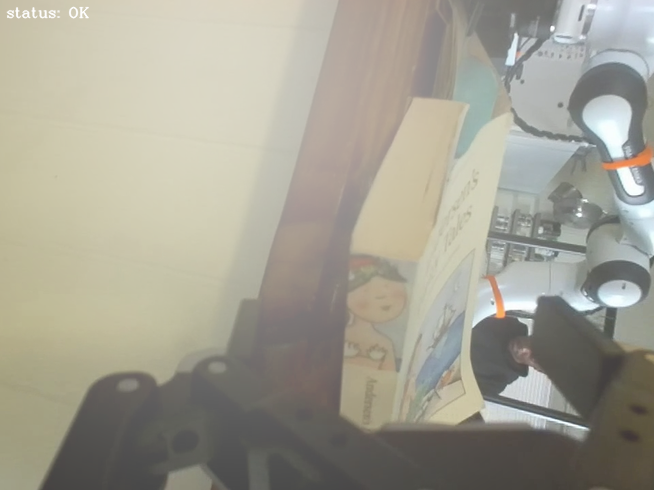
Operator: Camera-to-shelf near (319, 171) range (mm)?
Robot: Approximately 224 millimeters
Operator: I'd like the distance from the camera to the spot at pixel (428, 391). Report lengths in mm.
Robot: Approximately 299 millimeters
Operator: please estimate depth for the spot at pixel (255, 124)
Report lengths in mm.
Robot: Approximately 319 millimeters
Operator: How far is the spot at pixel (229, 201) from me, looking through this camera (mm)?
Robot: Approximately 307 millimeters
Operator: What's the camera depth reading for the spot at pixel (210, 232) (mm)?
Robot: Approximately 304 millimeters
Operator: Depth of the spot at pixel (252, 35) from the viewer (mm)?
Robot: Approximately 336 millimeters
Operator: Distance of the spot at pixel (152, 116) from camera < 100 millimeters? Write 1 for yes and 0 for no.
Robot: 0
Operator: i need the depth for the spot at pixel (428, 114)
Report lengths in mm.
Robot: Approximately 239 millimeters
